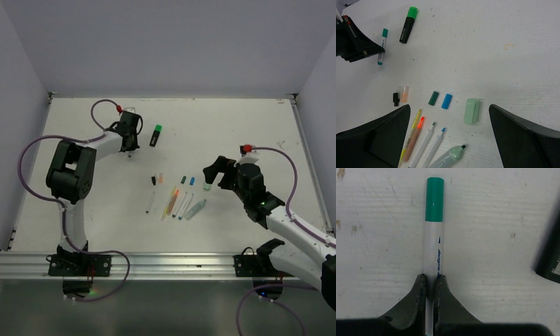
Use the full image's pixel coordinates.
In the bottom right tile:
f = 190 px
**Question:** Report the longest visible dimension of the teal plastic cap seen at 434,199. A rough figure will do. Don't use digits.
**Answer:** one inch

